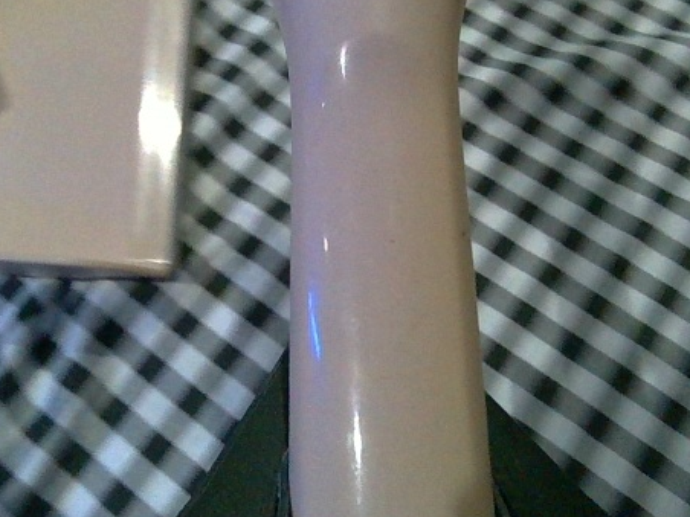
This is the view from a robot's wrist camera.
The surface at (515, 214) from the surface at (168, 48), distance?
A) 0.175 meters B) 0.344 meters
A)

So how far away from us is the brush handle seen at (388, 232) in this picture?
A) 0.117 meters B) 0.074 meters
B)

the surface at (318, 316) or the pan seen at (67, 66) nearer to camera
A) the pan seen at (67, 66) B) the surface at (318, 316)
B)

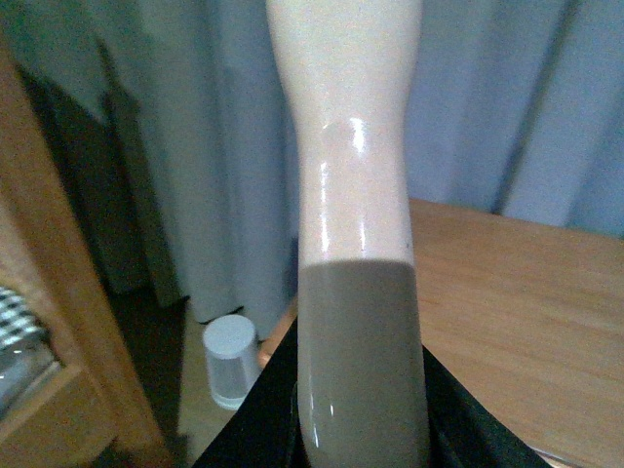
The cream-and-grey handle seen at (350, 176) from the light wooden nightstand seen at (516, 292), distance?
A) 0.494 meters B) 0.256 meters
A)

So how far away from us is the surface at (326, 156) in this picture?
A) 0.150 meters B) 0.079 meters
B)

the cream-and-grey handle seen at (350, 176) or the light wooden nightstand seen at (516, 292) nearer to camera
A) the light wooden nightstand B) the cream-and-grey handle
B)

